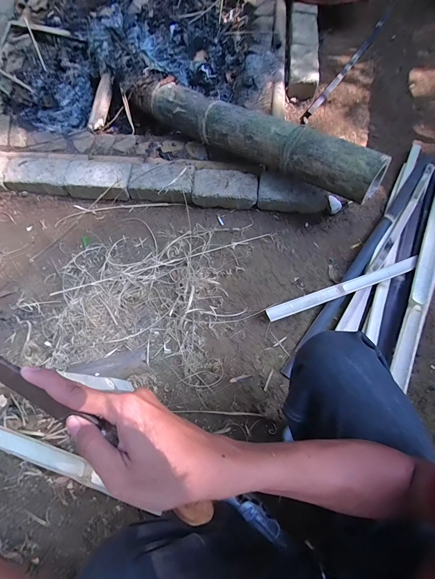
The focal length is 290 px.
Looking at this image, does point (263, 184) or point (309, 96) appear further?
point (309, 96)

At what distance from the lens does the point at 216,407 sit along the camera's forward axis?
730 mm

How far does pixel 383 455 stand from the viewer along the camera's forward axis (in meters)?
0.30

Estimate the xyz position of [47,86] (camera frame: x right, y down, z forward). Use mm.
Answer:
(-717, -856, 1223)

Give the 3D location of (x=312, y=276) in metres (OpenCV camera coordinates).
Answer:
(0.281, -0.039, 0.862)

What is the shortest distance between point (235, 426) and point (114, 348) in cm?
37.7

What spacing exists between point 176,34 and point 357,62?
733 mm

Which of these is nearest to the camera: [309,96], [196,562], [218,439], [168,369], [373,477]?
[218,439]

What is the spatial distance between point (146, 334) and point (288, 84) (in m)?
1.02

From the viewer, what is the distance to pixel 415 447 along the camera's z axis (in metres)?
0.37

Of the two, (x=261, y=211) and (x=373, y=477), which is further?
(x=261, y=211)

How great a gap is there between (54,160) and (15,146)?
18.9 cm

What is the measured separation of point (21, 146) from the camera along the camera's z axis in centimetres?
102.9

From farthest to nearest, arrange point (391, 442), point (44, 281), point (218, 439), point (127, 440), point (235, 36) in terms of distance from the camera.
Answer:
point (235, 36), point (44, 281), point (391, 442), point (218, 439), point (127, 440)

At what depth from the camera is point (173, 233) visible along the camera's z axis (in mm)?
928

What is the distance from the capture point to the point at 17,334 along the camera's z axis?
822 mm

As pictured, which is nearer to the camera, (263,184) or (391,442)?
(391,442)

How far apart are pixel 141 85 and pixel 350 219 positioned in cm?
81.8

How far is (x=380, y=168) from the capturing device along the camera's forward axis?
69.8cm

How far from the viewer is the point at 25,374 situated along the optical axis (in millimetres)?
226

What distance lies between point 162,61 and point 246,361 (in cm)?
119.9

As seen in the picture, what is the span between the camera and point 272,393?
0.74 metres

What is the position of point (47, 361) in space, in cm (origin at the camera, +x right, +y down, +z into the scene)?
(-45.5, 19.4, 77.6)
